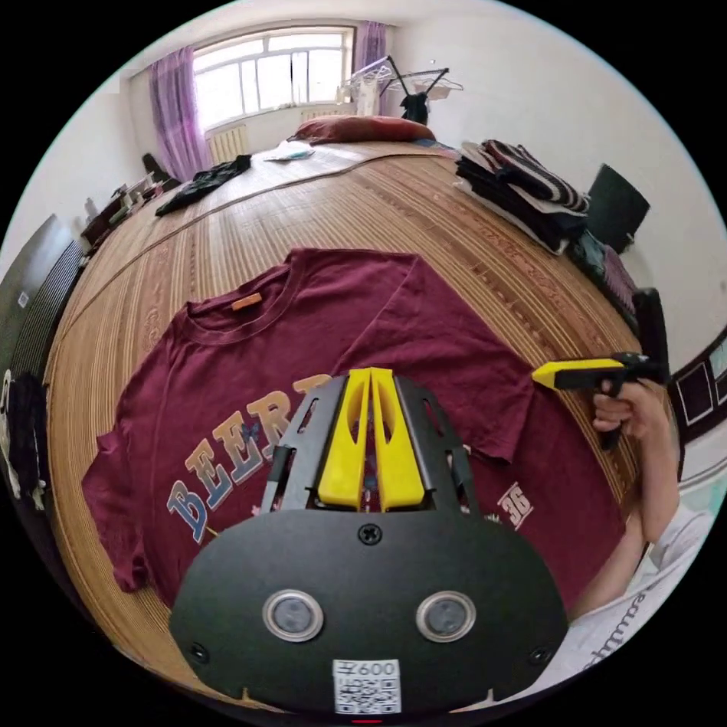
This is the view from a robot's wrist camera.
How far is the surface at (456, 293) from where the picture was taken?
~31.3 cm
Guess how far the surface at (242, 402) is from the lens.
~23.9 cm
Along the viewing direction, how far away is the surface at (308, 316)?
~29.7 cm
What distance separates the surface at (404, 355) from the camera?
~27.1 cm
